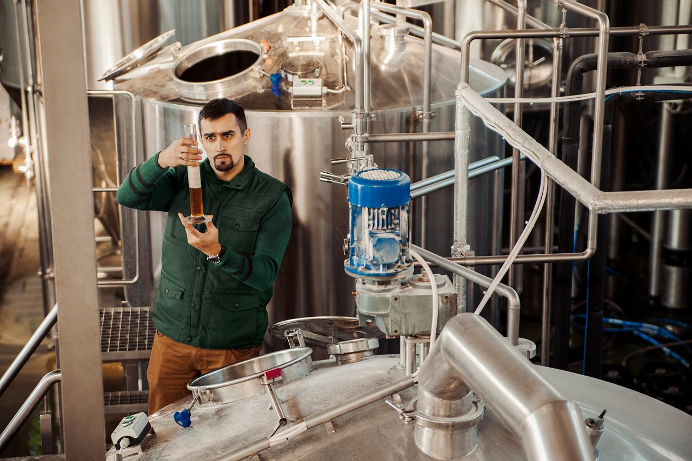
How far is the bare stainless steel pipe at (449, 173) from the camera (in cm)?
327.4
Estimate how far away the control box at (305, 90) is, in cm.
349.8
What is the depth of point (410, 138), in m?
3.199
